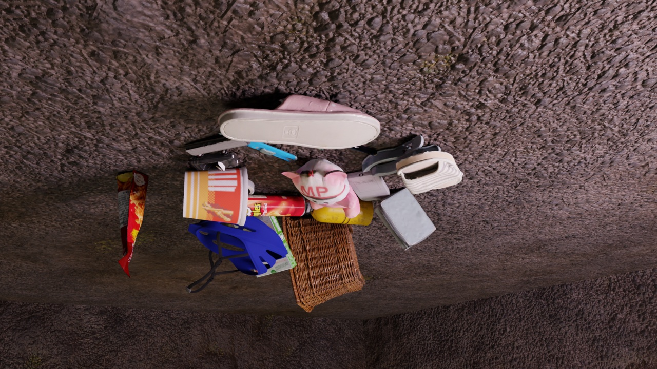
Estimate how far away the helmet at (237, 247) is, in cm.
111.1
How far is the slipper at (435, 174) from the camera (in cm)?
99.1
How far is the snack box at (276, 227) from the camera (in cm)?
123.0
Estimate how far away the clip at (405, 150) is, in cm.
94.9
